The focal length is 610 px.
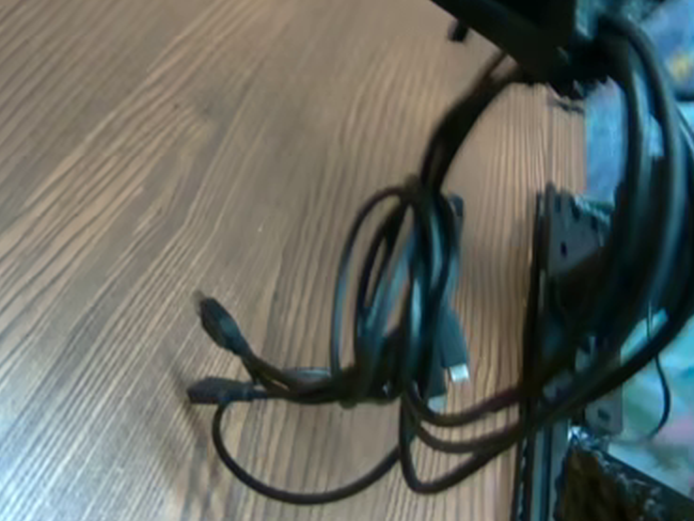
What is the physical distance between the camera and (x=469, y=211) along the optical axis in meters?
0.56

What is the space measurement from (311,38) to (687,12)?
0.60 metres

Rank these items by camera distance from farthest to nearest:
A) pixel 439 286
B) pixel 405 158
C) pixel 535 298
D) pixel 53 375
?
pixel 405 158 > pixel 535 298 > pixel 53 375 > pixel 439 286

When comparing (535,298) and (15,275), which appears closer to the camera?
(15,275)

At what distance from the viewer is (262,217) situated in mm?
451

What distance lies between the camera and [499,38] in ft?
0.59

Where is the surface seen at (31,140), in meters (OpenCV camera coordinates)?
(-0.216, -0.082, 0.393)

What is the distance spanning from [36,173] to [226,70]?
205mm

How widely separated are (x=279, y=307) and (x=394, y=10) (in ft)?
1.47

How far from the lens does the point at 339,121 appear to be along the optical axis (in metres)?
0.55

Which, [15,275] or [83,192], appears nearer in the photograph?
[15,275]

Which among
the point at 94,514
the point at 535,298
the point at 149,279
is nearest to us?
the point at 94,514

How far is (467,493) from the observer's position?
40.2cm

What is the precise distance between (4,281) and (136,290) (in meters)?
0.08

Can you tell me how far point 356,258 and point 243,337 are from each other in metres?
0.12

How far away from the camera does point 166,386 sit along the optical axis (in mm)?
346

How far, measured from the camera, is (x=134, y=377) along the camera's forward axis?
0.34m

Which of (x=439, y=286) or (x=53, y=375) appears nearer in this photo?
(x=439, y=286)

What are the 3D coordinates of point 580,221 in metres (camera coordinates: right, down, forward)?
(0.211, -0.036, 0.589)

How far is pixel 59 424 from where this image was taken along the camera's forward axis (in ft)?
1.01

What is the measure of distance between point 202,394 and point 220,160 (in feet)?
0.62

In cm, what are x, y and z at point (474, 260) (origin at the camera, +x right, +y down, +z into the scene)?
(10.5, 0.0, 53.1)

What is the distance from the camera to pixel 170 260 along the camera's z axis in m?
0.39
